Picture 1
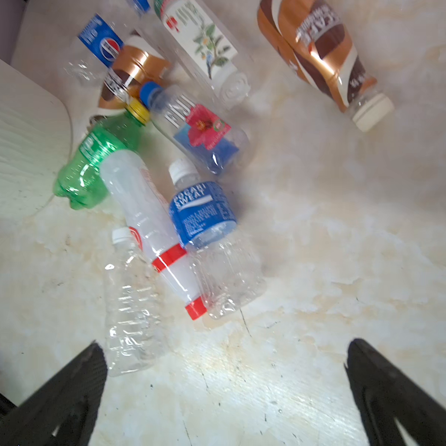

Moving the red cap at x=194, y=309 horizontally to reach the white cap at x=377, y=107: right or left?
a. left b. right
b.
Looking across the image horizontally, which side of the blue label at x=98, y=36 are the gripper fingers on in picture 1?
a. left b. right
b.
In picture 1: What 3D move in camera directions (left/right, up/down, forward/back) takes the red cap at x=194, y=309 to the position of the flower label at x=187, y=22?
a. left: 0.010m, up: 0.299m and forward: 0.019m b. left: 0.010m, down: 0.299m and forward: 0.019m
a.
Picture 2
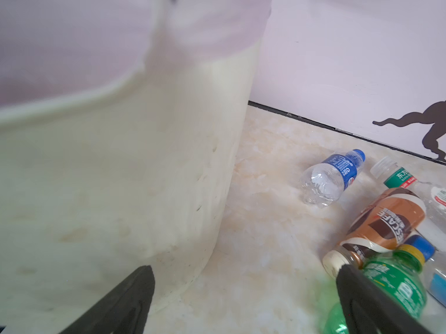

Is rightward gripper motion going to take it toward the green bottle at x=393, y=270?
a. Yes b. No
a.
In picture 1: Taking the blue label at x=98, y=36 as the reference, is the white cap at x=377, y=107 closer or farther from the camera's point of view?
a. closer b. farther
a.
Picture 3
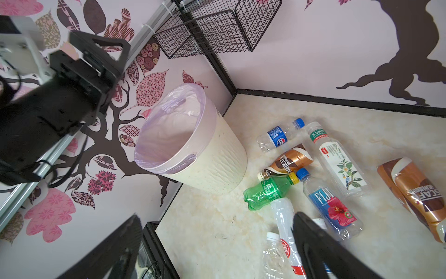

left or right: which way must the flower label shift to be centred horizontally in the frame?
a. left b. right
a.
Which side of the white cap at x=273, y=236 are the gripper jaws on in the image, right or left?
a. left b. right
a.
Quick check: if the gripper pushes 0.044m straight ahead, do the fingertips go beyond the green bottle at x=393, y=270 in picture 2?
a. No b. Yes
a.
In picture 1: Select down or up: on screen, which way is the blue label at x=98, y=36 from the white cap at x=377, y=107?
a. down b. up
b.
